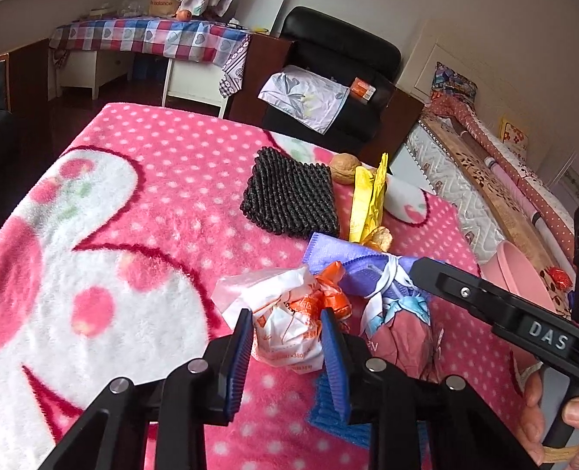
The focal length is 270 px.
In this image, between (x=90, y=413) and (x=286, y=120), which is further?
(x=286, y=120)

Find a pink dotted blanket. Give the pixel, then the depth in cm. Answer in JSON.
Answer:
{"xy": [139, 215], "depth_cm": 17.4}

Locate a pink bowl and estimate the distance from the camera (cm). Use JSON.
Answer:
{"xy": [516, 271], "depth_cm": 37.0}

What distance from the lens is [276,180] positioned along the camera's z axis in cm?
23.3

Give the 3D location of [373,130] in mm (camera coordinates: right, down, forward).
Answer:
(426, -538, 1249)

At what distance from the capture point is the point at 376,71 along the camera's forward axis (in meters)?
1.446

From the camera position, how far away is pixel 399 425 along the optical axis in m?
0.049

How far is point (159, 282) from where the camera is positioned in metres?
0.149

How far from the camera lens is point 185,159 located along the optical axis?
0.237m

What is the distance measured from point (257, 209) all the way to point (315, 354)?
4.87 inches

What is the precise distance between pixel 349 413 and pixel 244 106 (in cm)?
138.6

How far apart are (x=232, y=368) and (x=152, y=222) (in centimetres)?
13.9

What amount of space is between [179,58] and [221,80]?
269mm

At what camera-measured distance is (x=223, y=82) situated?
1133 millimetres

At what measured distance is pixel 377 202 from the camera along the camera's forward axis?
21.8 cm

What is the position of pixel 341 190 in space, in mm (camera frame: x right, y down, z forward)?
(57, -50, 291)

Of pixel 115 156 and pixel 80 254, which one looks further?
pixel 115 156

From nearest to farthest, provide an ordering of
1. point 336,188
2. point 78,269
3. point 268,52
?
point 78,269 < point 336,188 < point 268,52

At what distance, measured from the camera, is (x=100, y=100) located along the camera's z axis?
3.860 ft
